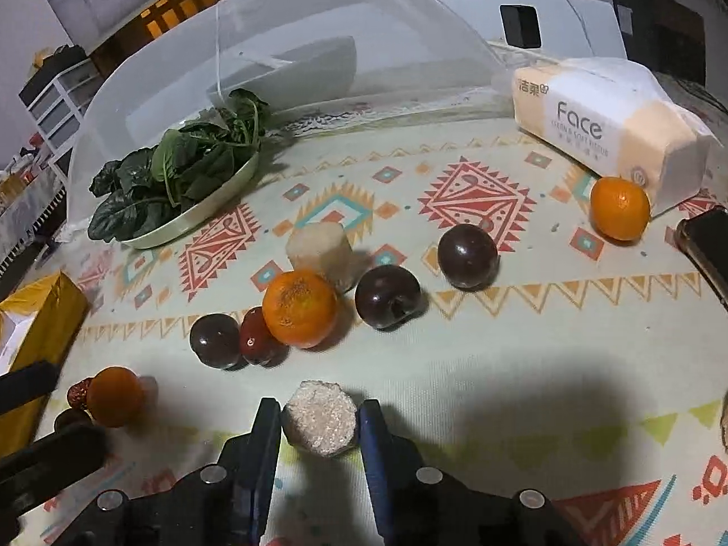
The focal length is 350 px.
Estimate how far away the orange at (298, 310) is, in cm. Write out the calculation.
Real size ≈ 3.3 cm
Opposite edges: (290, 345), (309, 270)
Size in pixels = √((309 - 290)² + (345 - 270)²) = 77 px
Depth = focal length × real size / size in pixels = 350 × 3.3 / 77 = 15.0 cm
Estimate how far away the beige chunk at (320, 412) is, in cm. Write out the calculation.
Real size ≈ 2.5 cm
Opposite edges: (315, 453), (325, 382)
Size in pixels = √((325 - 315)² + (453 - 382)²) = 72 px
Depth = focal length × real size / size in pixels = 350 × 2.5 / 72 = 12.2 cm
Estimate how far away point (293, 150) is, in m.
0.31
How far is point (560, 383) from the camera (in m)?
0.11
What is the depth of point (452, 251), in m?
0.14
